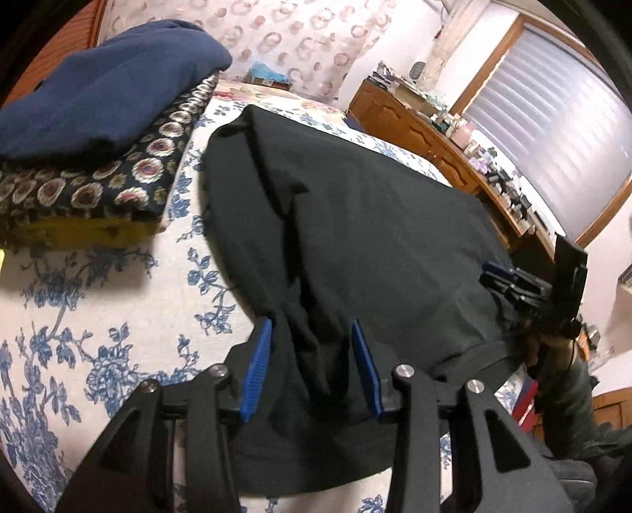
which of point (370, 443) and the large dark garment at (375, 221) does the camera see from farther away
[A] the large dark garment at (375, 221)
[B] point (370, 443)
A
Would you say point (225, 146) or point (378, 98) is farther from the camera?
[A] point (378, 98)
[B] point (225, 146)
A
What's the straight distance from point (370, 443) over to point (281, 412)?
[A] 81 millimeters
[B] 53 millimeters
B
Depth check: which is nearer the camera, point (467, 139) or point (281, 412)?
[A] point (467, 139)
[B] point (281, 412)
B
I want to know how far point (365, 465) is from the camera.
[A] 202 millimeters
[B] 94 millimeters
B
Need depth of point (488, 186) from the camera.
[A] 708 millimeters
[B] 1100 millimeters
B
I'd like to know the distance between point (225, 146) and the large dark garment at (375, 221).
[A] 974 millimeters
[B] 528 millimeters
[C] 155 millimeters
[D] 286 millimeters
C
